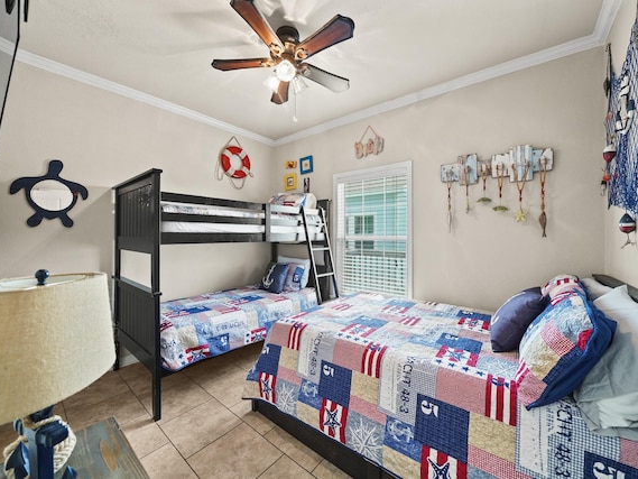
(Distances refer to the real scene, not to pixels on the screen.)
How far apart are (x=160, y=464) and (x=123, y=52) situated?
2888mm

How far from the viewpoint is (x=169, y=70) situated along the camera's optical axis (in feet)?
8.01

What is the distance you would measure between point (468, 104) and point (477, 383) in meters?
2.43

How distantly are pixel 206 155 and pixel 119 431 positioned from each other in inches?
119

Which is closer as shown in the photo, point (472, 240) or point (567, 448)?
point (567, 448)

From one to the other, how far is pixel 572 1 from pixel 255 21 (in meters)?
1.98

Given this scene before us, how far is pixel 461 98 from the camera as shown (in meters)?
2.68

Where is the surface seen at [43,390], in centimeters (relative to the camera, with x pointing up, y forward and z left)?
(-29, 54, 53)

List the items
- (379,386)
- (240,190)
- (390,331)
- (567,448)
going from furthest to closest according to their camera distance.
1. (240,190)
2. (390,331)
3. (379,386)
4. (567,448)

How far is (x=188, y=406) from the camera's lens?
213cm

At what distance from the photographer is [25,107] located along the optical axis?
2.27m

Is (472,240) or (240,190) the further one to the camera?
(240,190)

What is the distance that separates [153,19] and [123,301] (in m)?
2.26

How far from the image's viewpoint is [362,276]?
3.45m

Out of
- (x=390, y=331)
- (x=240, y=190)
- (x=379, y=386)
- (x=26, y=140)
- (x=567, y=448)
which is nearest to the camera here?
(x=567, y=448)

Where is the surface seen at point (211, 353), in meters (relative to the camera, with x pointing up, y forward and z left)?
(-0.97, 2.38, 0.91)

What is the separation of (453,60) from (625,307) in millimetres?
2119

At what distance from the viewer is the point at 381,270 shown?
10.7 ft

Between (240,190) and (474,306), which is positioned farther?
(240,190)

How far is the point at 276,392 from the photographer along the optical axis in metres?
1.86

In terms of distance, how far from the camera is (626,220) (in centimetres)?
155

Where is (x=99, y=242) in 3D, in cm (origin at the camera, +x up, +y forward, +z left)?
(-3, 265, 209)

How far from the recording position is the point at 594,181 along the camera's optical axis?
7.03 ft
